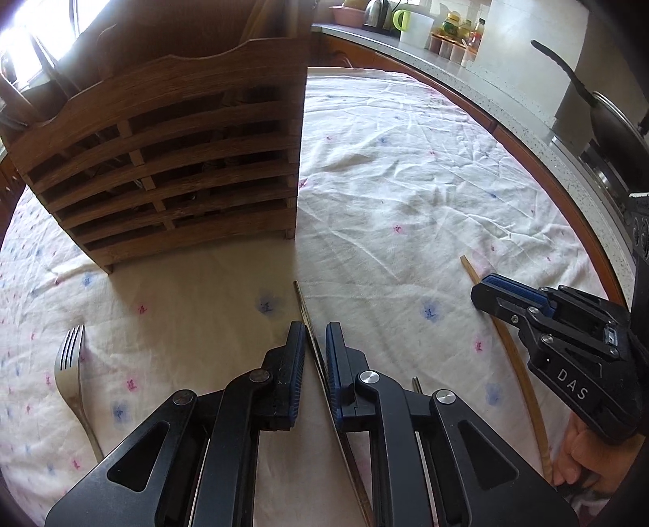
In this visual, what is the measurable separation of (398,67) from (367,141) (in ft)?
1.631

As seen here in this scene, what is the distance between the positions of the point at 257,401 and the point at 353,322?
0.075m

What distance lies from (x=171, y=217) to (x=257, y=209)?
0.047 m

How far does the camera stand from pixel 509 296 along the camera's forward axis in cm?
11.7

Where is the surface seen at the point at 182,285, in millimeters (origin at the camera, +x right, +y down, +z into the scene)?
(-76, 11, 133)

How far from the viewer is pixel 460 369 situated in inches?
4.67

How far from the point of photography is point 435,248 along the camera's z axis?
0.162m

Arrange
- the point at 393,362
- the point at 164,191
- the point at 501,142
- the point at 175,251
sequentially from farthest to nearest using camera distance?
the point at 501,142 → the point at 175,251 → the point at 393,362 → the point at 164,191

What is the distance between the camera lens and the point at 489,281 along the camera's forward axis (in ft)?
0.443

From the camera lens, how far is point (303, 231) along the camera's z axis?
0.159 metres

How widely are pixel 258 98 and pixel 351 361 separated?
0.107 metres

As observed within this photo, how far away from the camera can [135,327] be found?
0.116 m

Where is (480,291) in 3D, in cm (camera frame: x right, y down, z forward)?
(10.9, 1.7, 13.5)

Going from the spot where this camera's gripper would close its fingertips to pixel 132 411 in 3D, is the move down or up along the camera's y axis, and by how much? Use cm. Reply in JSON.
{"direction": "down", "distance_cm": 4.4}

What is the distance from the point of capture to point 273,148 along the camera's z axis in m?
0.100

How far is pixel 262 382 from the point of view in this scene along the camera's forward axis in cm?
7.2

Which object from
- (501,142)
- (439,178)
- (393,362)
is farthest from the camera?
(501,142)

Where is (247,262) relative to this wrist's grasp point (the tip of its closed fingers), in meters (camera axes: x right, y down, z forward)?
(-0.038, -0.037, 0.014)

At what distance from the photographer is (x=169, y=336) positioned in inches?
4.60

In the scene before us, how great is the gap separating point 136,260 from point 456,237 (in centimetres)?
23.1

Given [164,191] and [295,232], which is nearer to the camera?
[164,191]

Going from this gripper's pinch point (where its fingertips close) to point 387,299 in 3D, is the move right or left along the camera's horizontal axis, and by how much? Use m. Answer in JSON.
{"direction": "right", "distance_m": 0.044}

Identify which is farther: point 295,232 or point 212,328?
point 295,232

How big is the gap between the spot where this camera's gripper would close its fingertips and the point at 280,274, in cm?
3.7

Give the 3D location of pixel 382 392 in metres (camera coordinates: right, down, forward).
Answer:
(0.022, 0.040, 0.070)

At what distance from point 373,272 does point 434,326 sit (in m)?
0.050
